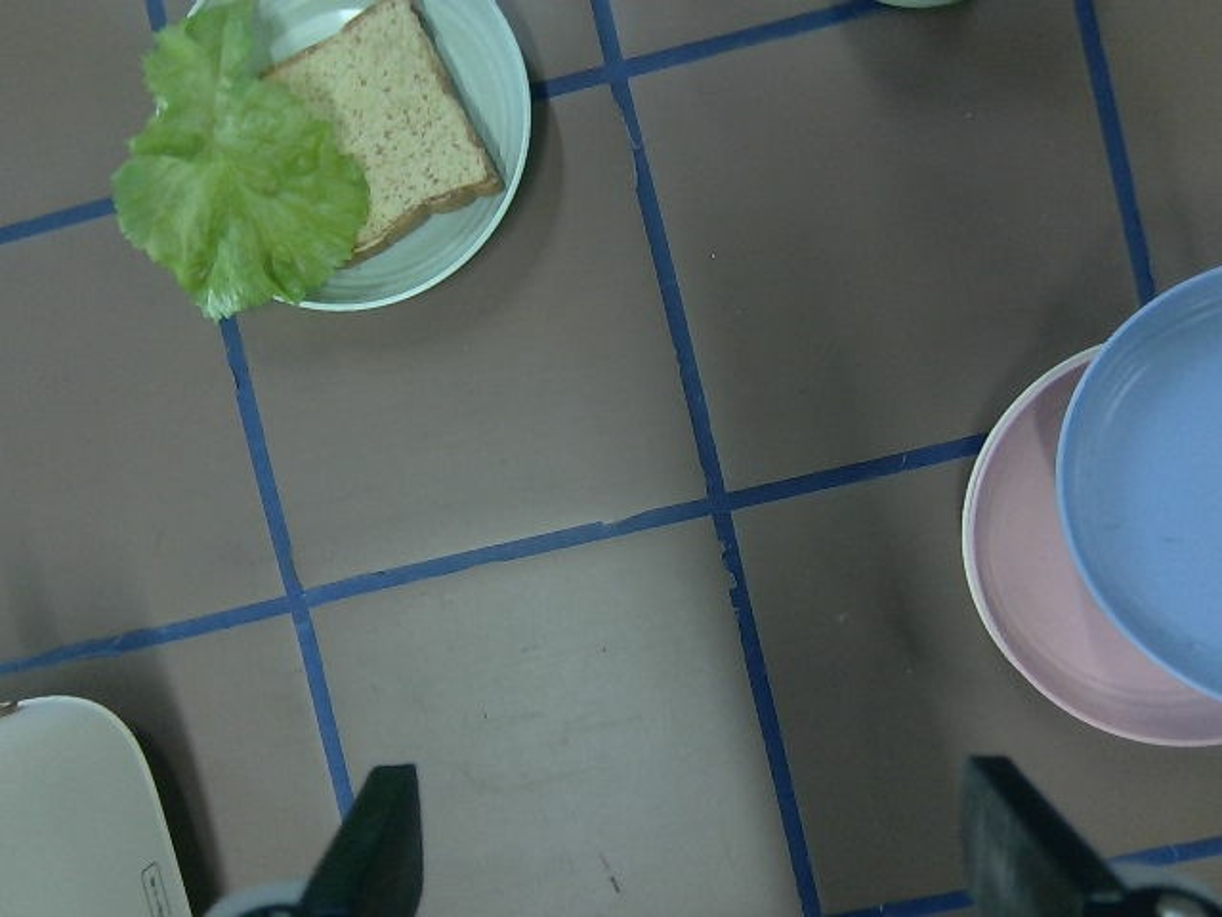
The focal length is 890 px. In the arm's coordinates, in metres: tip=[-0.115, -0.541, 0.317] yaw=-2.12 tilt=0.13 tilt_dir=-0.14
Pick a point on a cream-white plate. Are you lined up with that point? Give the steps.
Cream-white plate: pixel (472, 37)
Where the gripper would land: (676, 572)
Error right in the picture ≈ -0.101 m
Error up in the picture ≈ 0.288 m
Picture right, in the arm's axes = (cos(yaw), sin(yaw)) = (cos(-2.12), sin(-2.12)) = (-0.522, -0.853)
Picture up, in the arm's axes = (-sin(yaw), cos(yaw)) = (0.853, -0.522)
Move = error right · picture right + error up · picture up = -0.101 · (-0.522, -0.853) + 0.288 · (0.853, -0.522) = (0.298, -0.064) m
Goal = tip + move = (-0.115, -0.541) + (0.298, -0.064) = (0.183, -0.605) m
Distance to move = √(0.298² + (-0.064)²) = 0.305 m
Lined up (within 0.02 m)? 0.305 ≥ 0.02, so no
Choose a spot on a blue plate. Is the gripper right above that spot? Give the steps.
Blue plate: pixel (1138, 457)
Where the gripper would land: (676, 572)
Error right in the picture ≈ 0.240 m
Error up in the picture ≈ 0.058 m
Picture right, in the arm's axes = (cos(yaw), sin(yaw)) = (cos(-2.12), sin(-2.12)) = (-0.522, -0.853)
Picture up, in the arm's axes = (-sin(yaw), cos(yaw)) = (0.853, -0.522)
Move = error right · picture right + error up · picture up = 0.240 · (-0.522, -0.853) + 0.058 · (0.853, -0.522) = (-0.076, -0.235) m
Goal = tip + move = (-0.115, -0.541) + (-0.076, -0.235) = (-0.191, -0.776) m
Distance to move = √((-0.076)² + (-0.235)²) = 0.247 m
Lined up (within 0.02 m)? 0.247 ≥ 0.02, so no
